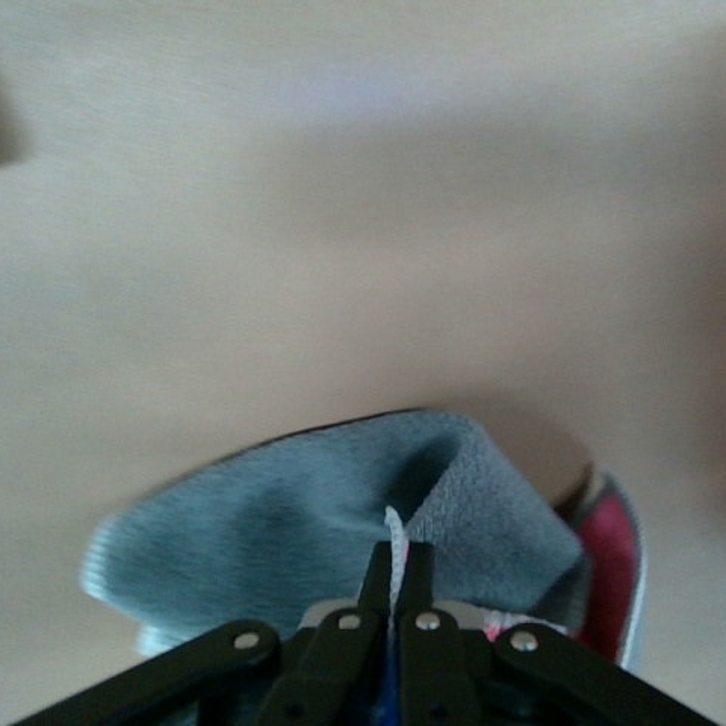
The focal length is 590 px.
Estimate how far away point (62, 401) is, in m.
0.177
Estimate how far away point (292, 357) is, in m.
0.185
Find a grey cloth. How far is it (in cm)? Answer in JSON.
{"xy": [268, 533], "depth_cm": 20.1}
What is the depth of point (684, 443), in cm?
22.3
